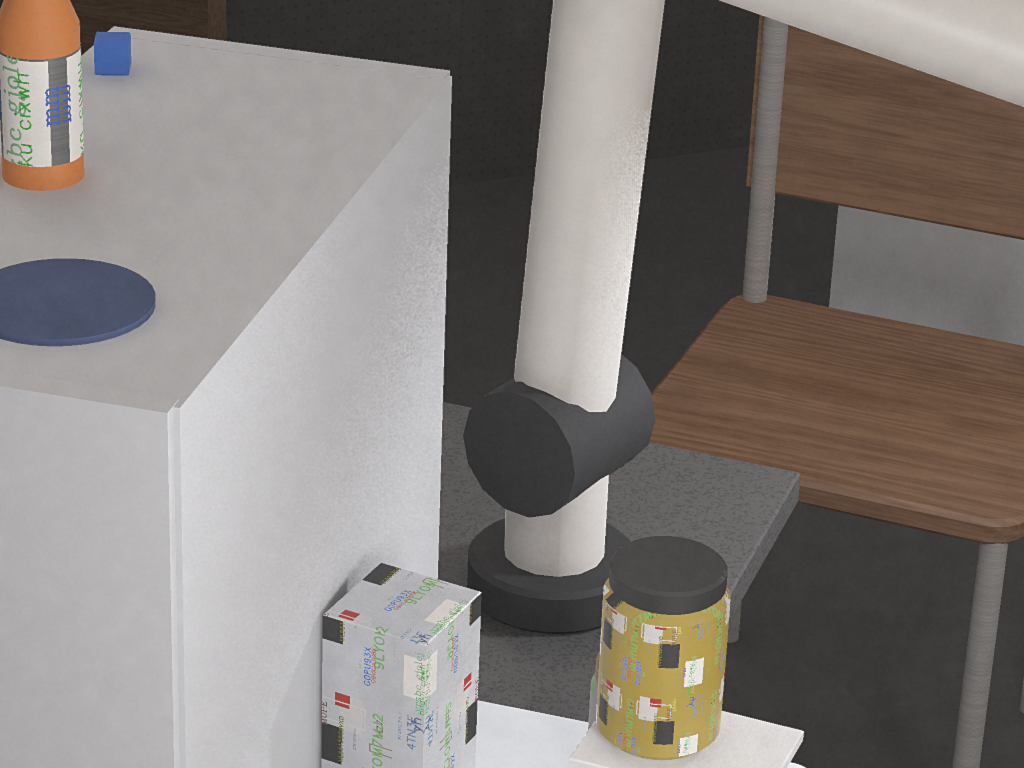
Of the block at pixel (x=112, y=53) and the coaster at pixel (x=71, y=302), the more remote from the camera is the block.
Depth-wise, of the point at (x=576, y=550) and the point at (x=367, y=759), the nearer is the point at (x=367, y=759).
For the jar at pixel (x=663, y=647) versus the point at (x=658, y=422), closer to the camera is the jar at pixel (x=663, y=647).
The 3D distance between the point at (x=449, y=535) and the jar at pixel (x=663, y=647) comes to 2ft.
